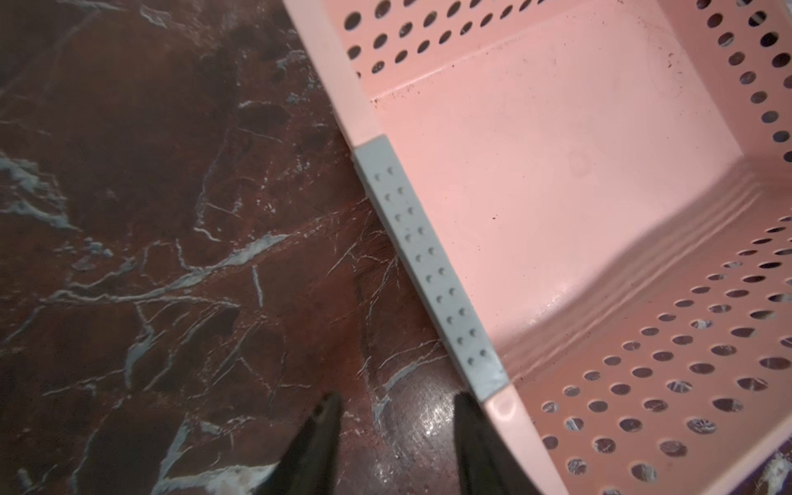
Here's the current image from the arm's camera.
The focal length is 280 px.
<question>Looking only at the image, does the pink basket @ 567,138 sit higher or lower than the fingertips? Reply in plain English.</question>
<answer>The pink basket @ 567,138 is higher in the image.</answer>
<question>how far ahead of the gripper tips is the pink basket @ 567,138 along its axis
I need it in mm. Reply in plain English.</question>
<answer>Close to 137 mm.</answer>
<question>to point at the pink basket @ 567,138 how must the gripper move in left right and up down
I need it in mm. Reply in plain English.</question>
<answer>I'd say 117 mm to the right and 64 mm up.</answer>
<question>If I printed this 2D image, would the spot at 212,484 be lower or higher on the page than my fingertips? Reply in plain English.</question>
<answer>In the 2D image, the spot at 212,484 appears lower than the fingertips.</answer>
